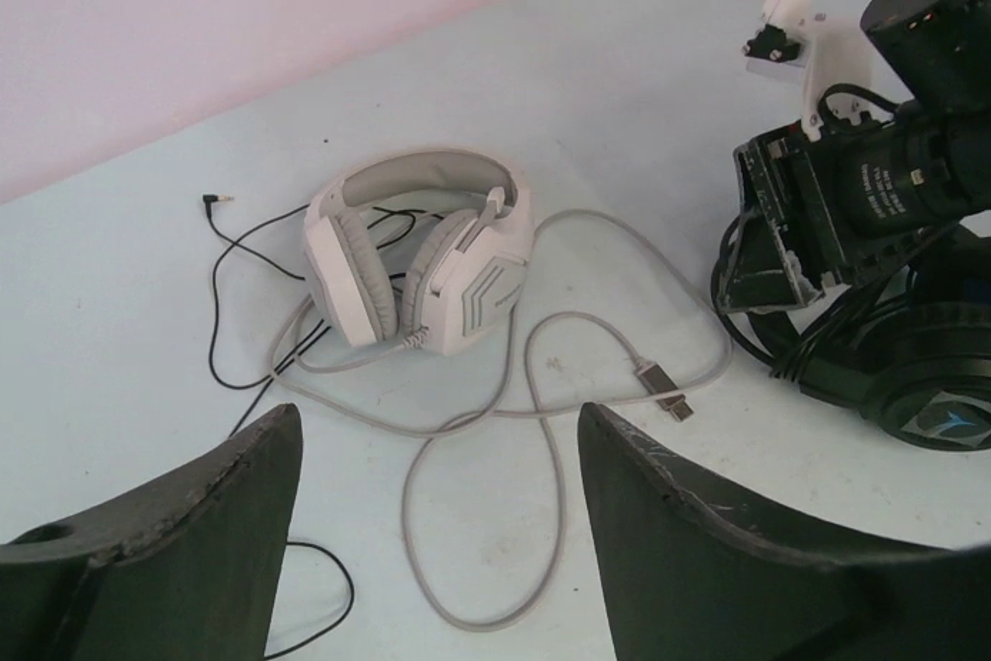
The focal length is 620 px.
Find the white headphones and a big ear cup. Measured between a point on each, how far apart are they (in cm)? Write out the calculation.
White headphones: at (466, 274), depth ≈ 41.0 cm
Big ear cup: at (436, 246), depth ≈ 41.7 cm
Offset in the image plane ≈ 2.8 cm
Depth offset = 41.7 − 41.0 = 0.7 cm
Straight-line distance = √(offset in the image plane² + depth offset²) = √(2.8² + 0.7²) = 2.9 cm
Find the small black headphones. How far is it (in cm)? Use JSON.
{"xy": [937, 363], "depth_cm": 35.2}
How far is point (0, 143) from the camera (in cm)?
58.2
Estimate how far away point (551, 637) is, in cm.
38.1
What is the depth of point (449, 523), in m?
0.422
